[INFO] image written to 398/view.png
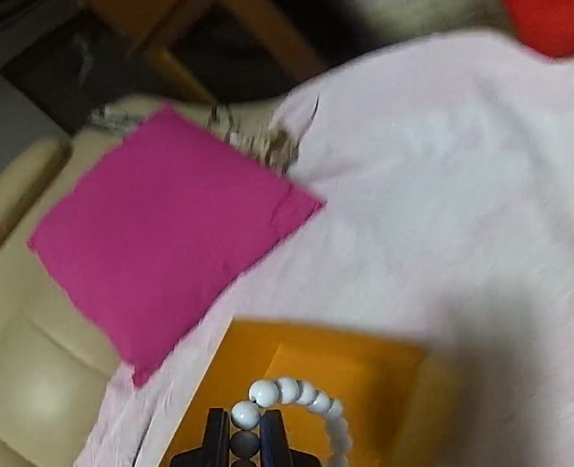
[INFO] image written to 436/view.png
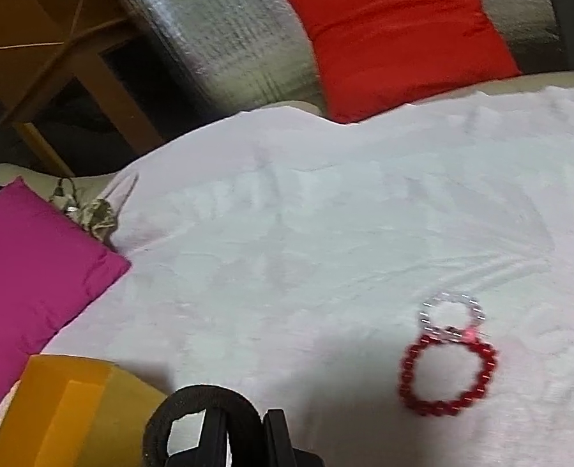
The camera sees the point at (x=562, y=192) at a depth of 288 mm.
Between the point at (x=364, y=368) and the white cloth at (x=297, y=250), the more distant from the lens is the white cloth at (x=297, y=250).
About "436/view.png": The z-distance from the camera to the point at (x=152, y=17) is 944 mm.
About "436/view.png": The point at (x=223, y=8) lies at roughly 911 mm from the camera.
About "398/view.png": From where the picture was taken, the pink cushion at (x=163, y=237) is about 559 mm away.
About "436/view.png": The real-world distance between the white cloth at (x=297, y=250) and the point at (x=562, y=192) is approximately 271 mm.
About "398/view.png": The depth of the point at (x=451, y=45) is 535 mm.
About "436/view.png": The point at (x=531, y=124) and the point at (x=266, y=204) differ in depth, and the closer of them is the point at (x=531, y=124).
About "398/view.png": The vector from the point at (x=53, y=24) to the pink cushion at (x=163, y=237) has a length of 4936 mm.
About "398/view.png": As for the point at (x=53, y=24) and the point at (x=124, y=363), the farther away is the point at (x=53, y=24).
